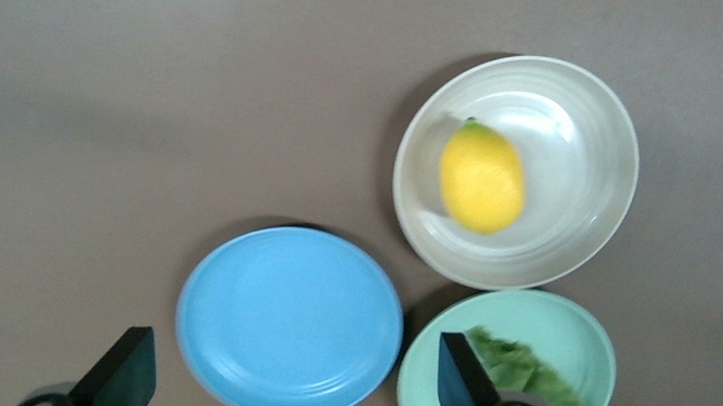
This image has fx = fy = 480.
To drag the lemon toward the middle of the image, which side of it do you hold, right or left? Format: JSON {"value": "left"}
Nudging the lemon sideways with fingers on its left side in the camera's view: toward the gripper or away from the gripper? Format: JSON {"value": "away from the gripper"}
